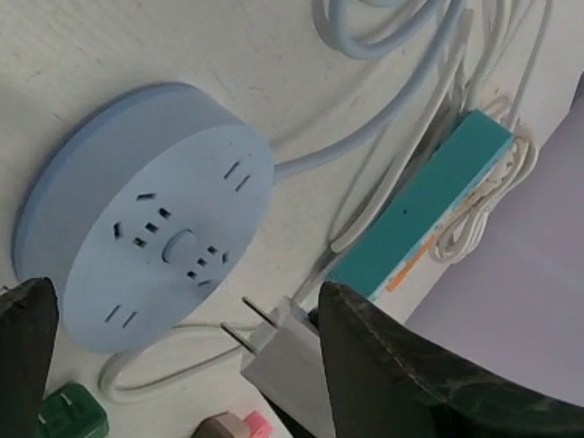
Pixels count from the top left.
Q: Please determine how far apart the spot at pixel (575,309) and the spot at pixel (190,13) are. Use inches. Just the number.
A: 32.9
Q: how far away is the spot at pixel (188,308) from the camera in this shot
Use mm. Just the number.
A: 253
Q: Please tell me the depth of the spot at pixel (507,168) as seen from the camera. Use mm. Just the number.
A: 599
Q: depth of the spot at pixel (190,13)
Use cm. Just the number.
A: 19.6
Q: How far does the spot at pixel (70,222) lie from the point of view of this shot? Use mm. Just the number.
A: 176
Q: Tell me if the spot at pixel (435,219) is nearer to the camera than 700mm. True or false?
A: true
